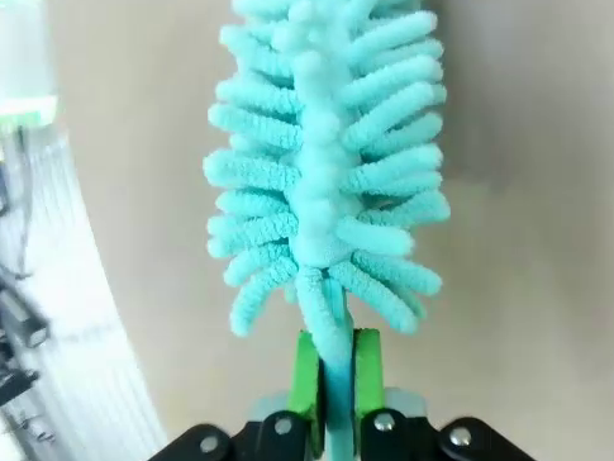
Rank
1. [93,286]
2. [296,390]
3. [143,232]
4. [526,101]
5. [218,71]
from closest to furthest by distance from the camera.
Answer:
[296,390]
[526,101]
[218,71]
[143,232]
[93,286]

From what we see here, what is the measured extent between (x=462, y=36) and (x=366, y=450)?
0.21 meters

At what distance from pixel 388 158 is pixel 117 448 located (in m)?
0.73

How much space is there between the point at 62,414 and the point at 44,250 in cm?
31.8

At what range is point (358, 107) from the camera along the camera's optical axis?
11.6 cm

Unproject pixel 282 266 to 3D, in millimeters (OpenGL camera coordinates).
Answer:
(-7, -10, -123)

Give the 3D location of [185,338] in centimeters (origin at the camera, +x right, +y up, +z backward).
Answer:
(-9.4, -8.3, -33.6)

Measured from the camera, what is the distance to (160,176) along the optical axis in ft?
1.01

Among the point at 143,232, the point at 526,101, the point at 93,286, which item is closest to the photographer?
the point at 526,101

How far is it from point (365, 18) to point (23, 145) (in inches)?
21.91

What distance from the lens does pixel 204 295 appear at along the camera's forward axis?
31.8 centimetres

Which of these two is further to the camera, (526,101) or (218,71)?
(218,71)

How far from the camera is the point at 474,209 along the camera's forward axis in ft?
0.78

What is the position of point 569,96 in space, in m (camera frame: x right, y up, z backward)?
(0.136, 0.070, -0.204)

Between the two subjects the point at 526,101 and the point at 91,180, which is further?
the point at 91,180

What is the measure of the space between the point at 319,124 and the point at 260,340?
0.23 m

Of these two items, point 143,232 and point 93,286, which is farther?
point 93,286

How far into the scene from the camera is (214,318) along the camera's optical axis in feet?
1.05

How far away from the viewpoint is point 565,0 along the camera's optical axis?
191mm

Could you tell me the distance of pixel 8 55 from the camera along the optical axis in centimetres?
40.5

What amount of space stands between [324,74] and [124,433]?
2.264ft

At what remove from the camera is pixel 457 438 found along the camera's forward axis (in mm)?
88

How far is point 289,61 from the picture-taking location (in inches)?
4.61
